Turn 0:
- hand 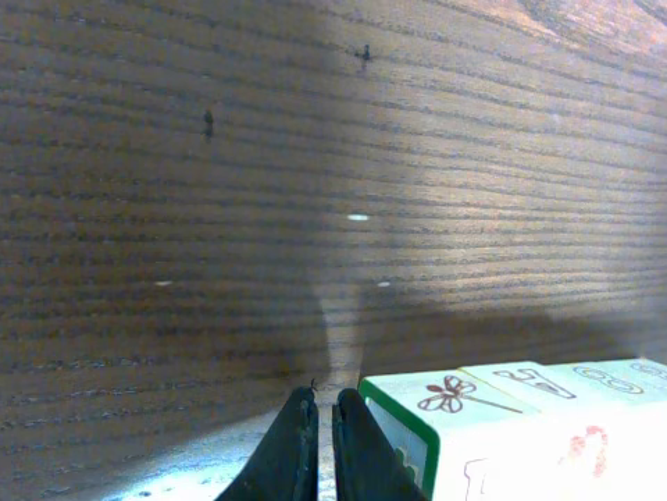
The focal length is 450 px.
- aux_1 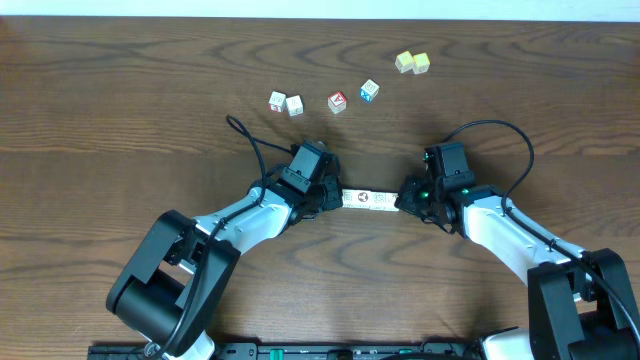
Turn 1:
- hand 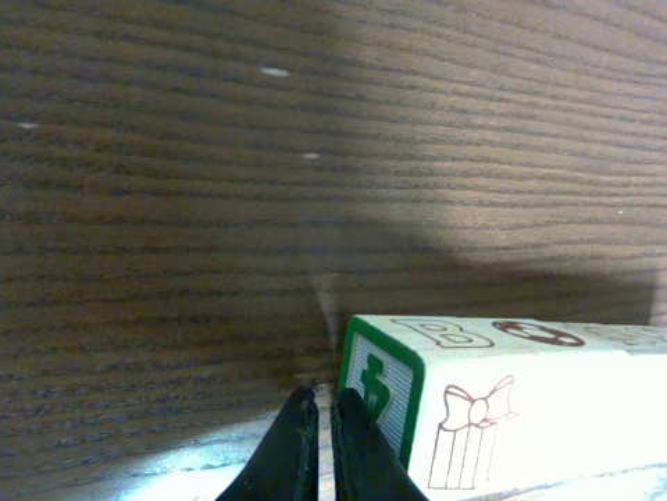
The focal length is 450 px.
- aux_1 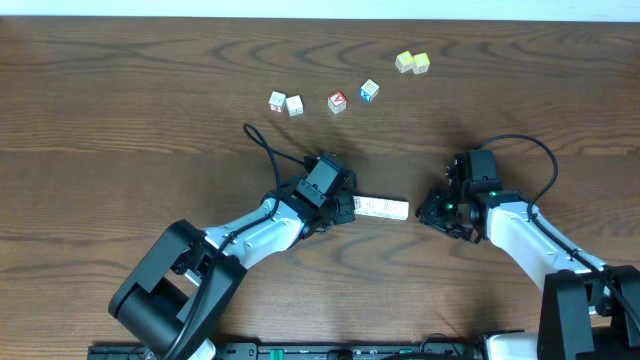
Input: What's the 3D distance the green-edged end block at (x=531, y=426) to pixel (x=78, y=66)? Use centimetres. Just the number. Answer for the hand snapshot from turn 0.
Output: 11.0
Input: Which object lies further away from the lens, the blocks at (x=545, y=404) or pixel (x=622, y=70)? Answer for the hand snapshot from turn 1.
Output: pixel (x=622, y=70)
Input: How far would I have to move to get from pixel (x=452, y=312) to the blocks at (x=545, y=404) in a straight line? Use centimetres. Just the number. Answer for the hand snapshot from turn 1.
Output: 3.2
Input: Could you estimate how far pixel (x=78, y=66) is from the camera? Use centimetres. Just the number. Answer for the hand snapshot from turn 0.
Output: 7.5
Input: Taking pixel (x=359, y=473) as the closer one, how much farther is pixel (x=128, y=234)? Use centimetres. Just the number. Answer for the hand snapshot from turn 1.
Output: 2.2
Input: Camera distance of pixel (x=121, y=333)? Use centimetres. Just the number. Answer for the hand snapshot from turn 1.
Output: 8.4
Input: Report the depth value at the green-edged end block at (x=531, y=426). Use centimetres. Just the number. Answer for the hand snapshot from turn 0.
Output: 9.4
